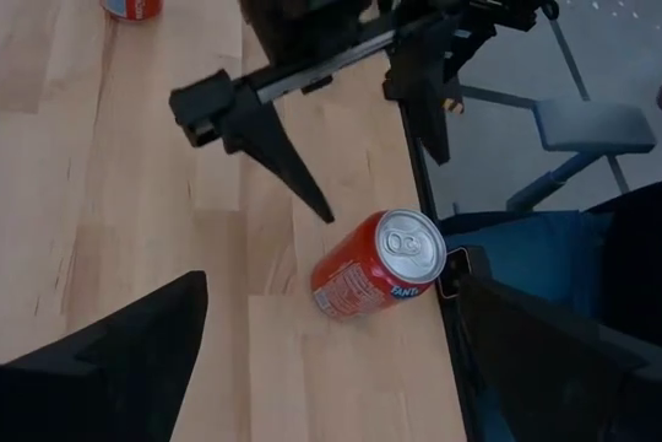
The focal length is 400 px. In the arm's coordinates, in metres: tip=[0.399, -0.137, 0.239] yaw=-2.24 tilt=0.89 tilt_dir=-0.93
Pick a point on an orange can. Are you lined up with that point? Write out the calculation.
Orange can: at (383, 265)
Where the gripper would land if lowered straight down: (226, 388)
Offset right in the picture ≈ 0.080 m
Offset up in the picture ≈ 0.065 m
Picture right, in the arm's axes = (cos(yaw), sin(yaw)) = (cos(-2.24), sin(-2.24)) = (-0.620, -0.784)
Picture up, in the arm's axes = (-sin(yaw), cos(yaw)) = (0.784, -0.620)
Move = offset right × picture right + offset up × picture up = 0.080 × (-0.620, -0.784) + 0.065 × (0.784, -0.620) = (0.001, -0.103) m
Goal = tip + move = (0.399, -0.137) + (0.001, -0.103) = (0.400, -0.240) m
Length of the move = √(0.001² + (-0.103)²) = 0.103 m
Lined up (within 0.02 m)? 0.103 ≥ 0.02, so no
